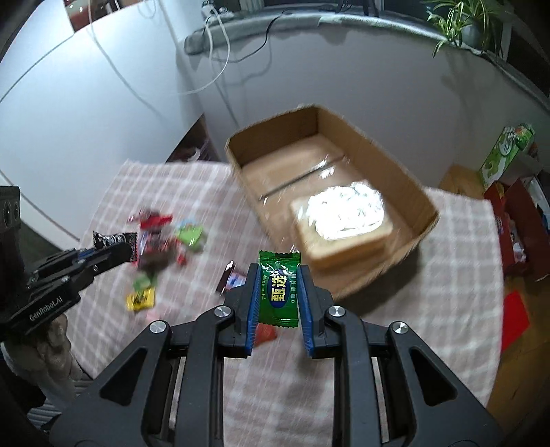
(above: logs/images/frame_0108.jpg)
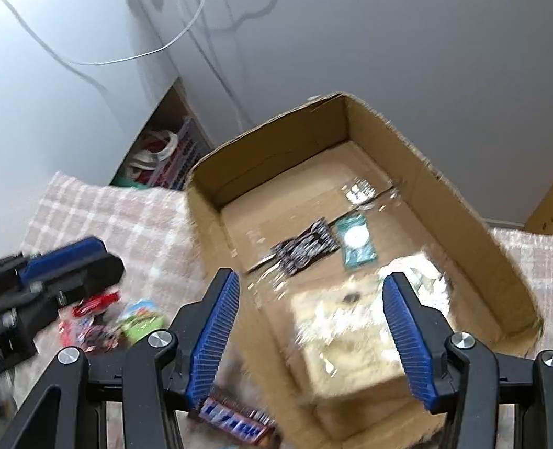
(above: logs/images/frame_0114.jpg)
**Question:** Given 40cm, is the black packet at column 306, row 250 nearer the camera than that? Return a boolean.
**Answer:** True

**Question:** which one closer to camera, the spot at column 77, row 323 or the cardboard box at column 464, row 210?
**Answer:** The cardboard box at column 464, row 210.

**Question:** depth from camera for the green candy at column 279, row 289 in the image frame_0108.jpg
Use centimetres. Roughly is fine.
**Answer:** Approximately 11cm.

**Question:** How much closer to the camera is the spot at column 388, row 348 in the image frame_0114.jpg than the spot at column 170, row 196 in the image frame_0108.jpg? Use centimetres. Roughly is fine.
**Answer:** 15cm.

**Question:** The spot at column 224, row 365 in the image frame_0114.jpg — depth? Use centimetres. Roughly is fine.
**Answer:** Approximately 25cm.

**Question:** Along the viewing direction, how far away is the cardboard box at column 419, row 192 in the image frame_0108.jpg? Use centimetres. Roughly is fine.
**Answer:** Approximately 20cm.

